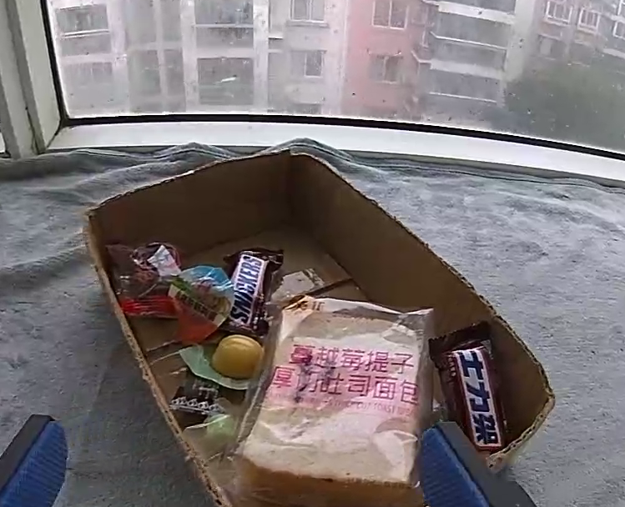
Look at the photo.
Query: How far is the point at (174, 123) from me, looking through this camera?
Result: 0.489 metres
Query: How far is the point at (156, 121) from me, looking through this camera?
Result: 0.489 metres
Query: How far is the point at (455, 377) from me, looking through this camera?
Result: 0.245 metres
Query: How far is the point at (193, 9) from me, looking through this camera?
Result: 0.427 metres
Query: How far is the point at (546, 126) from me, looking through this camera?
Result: 0.515 metres
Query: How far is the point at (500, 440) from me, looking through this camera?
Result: 0.238 metres
